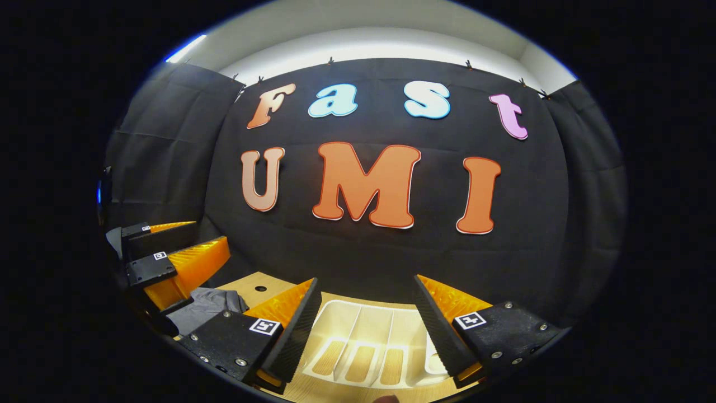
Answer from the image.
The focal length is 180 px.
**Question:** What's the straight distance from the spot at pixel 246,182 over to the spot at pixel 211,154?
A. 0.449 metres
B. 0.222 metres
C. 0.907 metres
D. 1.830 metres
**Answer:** A

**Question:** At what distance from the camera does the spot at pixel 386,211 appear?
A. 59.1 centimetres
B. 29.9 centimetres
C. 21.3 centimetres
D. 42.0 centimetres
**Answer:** A

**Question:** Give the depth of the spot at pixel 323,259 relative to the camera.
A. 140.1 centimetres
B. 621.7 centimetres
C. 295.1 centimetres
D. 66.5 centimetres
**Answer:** D

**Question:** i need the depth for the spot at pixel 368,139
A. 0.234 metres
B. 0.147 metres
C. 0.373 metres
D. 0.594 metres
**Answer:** D

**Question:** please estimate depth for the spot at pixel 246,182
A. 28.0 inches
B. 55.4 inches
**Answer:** A

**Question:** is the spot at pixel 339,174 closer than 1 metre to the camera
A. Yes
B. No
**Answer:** A

